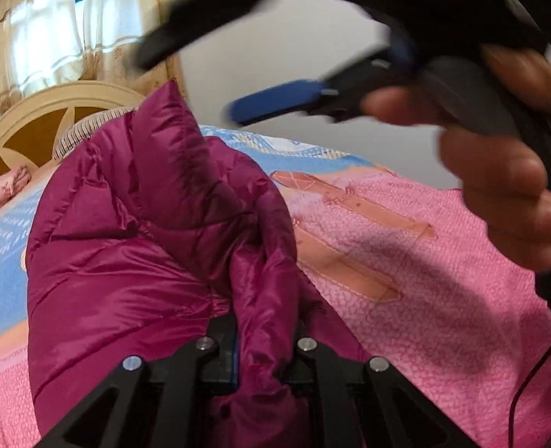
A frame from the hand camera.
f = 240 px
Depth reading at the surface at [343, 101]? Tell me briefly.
Depth: 0.106 m.

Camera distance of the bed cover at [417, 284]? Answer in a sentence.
The bed cover at [417, 284] sits about 0.202 m away.

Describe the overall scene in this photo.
A gripper's dark jaws are at a padded, shiny garment on a bed with a patterned cover. A hand holding a black device with a blue part is blurred in the foreground. Behind the bed are a curved headboard, a plain wall and curtains at a window.

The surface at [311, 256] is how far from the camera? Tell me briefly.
0.238 m, roughly.

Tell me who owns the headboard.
Can't tell from the photo.

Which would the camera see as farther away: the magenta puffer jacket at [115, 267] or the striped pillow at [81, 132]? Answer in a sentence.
My answer is the striped pillow.

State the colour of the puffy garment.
The puffy garment is a deep magenta.

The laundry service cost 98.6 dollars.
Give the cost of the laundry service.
98.6 dollars.

